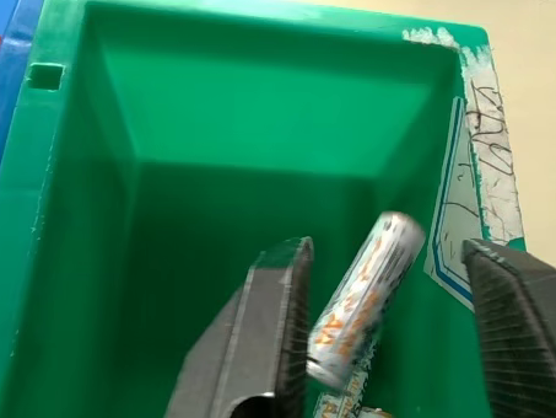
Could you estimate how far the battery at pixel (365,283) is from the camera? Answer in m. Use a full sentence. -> Measured from the camera, the battery at pixel (365,283) is 0.153 meters away.
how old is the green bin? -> the photo can't show how old the green bin is.
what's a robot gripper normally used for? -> grabbing and holding things
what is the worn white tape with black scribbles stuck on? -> the rim of the green bin
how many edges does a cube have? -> a cube has 12 edges.
